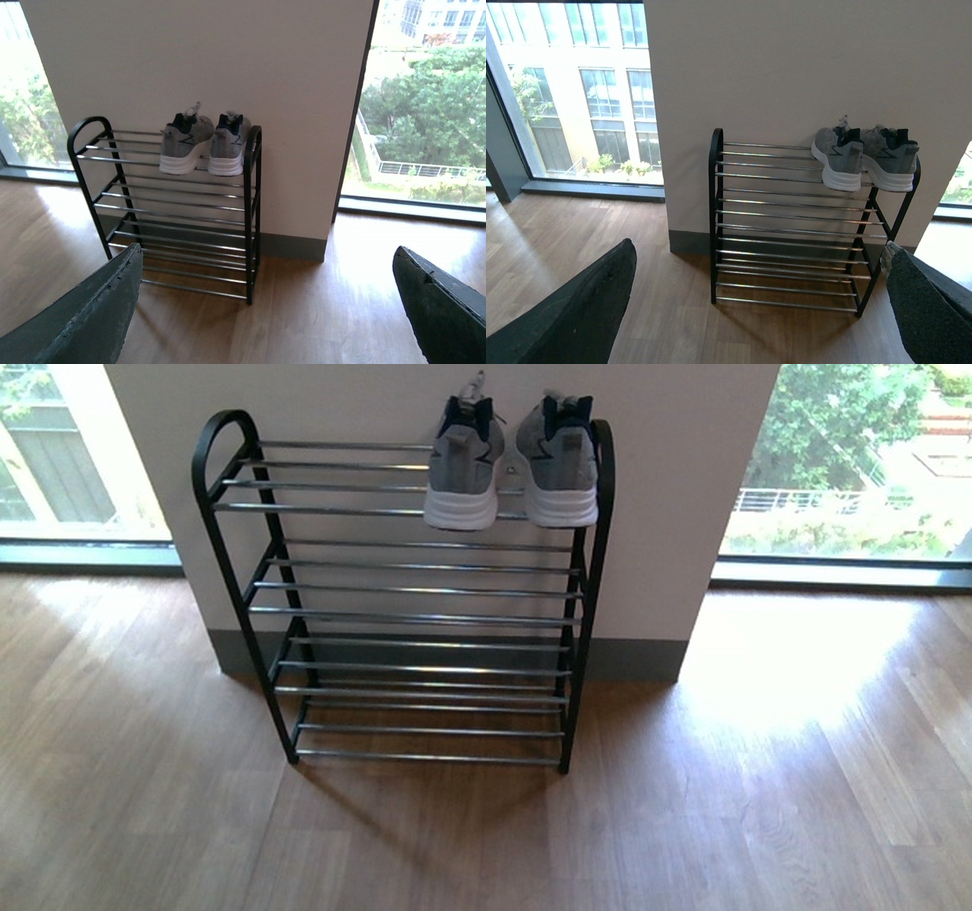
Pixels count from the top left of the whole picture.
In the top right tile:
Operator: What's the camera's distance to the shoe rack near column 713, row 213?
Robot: About 811 millimetres.
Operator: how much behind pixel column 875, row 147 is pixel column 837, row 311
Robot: About 313 millimetres.
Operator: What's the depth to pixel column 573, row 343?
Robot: About 68 millimetres.
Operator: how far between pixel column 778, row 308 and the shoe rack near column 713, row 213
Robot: About 379 millimetres.
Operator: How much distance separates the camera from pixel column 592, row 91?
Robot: About 1345 millimetres.
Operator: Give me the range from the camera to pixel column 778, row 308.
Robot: About 930 millimetres.
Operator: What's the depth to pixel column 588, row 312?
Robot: About 72 millimetres.
